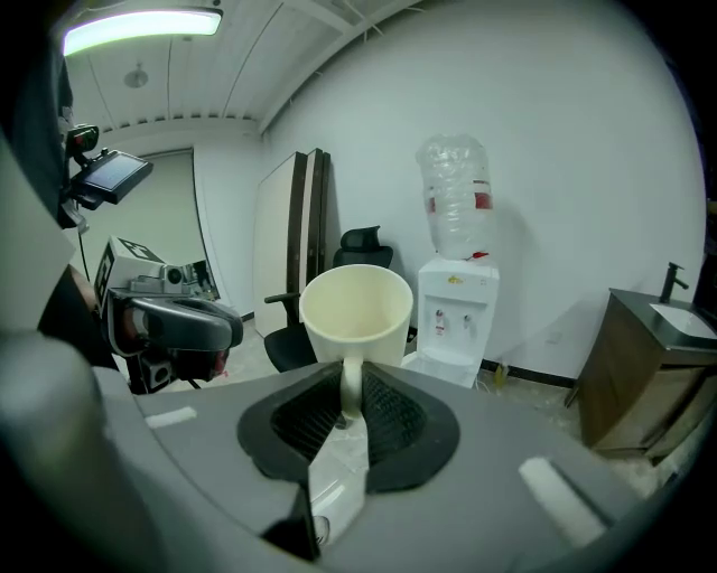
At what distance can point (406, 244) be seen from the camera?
113.3cm

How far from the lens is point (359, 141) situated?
1.103 metres

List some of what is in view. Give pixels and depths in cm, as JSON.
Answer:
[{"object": "cup", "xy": [355, 304], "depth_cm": 14.5}]

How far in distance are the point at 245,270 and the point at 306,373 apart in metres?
2.456

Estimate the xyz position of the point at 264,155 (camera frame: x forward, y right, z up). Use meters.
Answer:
(1.930, -1.333, 1.849)

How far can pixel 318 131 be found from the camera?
4.273ft

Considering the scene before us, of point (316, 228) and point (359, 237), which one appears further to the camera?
point (316, 228)

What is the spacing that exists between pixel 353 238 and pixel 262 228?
102.9 cm

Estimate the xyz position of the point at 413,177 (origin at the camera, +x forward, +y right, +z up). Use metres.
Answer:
(0.956, 0.367, 0.676)

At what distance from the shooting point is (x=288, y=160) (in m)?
1.214

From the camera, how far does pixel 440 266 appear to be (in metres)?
0.598

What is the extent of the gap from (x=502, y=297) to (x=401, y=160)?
1059mm

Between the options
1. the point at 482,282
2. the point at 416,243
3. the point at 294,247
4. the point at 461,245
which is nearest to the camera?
the point at 482,282

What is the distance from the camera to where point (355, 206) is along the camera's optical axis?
4.283ft

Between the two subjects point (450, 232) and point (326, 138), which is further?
point (326, 138)

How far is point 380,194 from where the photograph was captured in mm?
1141

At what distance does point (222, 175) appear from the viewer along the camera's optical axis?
1.621 metres

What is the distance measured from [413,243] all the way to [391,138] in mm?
763
